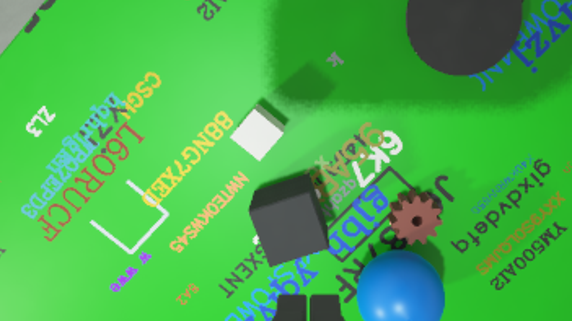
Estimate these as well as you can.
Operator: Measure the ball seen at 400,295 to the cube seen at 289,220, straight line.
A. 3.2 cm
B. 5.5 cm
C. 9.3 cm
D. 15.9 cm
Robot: C. 9.3 cm
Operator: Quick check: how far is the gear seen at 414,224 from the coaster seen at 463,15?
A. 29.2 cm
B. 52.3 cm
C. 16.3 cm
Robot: C. 16.3 cm
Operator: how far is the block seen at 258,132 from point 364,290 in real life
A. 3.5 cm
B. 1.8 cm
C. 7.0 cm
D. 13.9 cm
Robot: D. 13.9 cm
